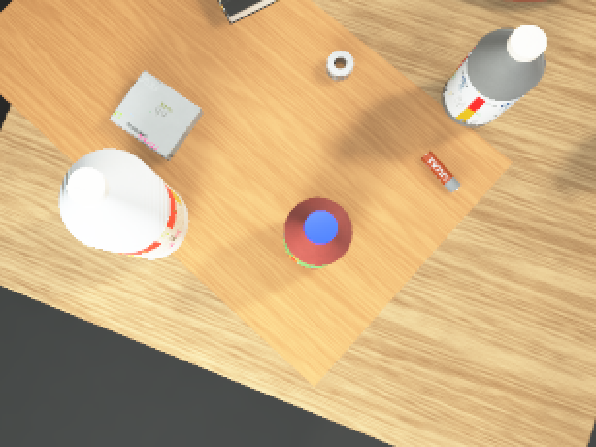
Is the spot at x=466, y=249 less than 400 millimeters away from where the picture was taken? (yes/no) no
Let me know the depth of the box at x=156, y=115. (in mm) Number only. 883
quick q: the spot at x=346, y=220 under 330 millimeters from the cam? (yes/no) no
Range to the spot at x=266, y=37? (in mm) Number only. 921
